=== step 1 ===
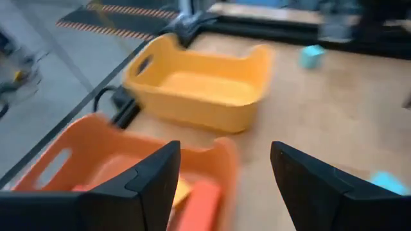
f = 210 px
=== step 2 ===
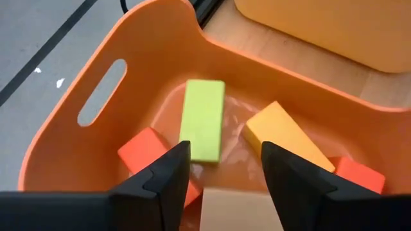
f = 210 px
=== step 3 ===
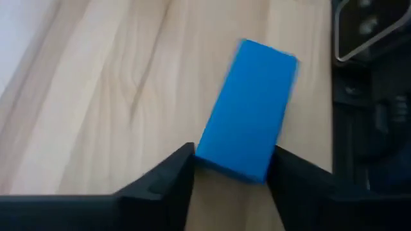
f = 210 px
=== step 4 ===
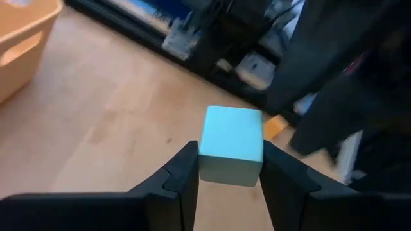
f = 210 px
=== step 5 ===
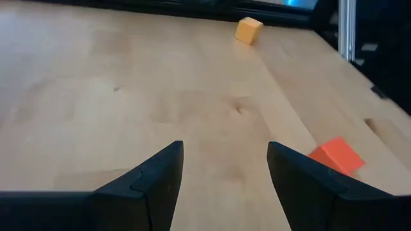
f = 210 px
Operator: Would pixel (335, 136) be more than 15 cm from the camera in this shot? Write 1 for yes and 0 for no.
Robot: 1
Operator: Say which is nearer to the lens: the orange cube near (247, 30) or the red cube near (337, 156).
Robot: The red cube, it seems.
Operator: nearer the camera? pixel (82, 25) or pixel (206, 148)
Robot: Pixel (206, 148).
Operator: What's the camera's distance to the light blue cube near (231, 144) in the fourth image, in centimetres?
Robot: It's 9.4 cm away.
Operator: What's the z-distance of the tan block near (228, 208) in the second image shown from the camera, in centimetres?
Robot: About 13.1 cm from the camera.
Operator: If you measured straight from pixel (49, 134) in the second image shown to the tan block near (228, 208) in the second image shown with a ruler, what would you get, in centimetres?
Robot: It's about 10.9 cm.
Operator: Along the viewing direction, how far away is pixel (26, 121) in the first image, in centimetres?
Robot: 151.6 cm, roughly.
